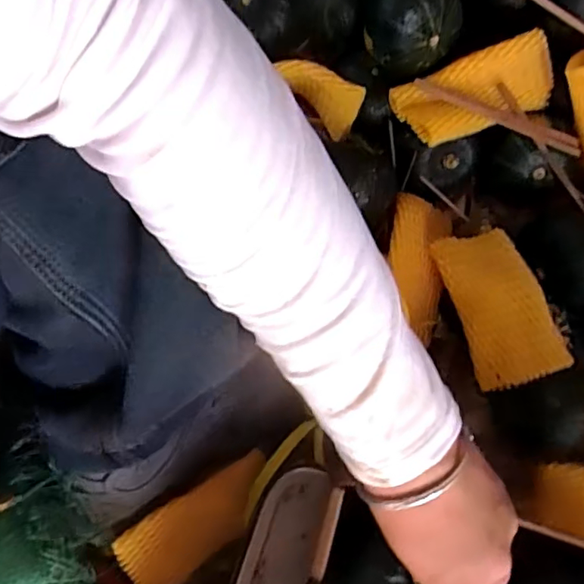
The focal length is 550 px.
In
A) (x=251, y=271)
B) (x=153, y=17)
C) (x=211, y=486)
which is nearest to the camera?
(x=153, y=17)

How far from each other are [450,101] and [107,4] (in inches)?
15.69

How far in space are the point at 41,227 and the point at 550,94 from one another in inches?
18.00

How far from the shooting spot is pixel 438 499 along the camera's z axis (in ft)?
0.880

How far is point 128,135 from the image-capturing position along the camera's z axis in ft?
0.574

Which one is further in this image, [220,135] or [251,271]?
[251,271]

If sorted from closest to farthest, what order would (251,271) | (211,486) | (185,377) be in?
(251,271), (185,377), (211,486)

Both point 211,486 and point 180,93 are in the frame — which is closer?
point 180,93

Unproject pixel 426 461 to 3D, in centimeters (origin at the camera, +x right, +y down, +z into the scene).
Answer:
(6.3, 8.0, 25.9)

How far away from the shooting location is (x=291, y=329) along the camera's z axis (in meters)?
0.224

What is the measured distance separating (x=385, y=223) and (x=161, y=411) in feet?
0.863

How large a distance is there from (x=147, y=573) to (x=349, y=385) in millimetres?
326

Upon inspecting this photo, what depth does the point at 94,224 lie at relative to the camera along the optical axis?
28.0 cm

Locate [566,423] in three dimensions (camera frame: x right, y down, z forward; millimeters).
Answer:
(240, 115, 481)

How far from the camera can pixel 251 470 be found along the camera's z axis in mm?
475

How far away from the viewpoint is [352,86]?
49.7 cm

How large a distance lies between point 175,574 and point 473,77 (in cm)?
50.3

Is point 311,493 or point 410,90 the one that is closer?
point 311,493

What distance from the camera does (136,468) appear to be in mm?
416

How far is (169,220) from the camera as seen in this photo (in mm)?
200

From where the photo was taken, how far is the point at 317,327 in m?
0.222

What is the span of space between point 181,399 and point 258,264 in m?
0.205

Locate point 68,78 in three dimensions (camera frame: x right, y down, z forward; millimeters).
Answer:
(-66, -63, 162)
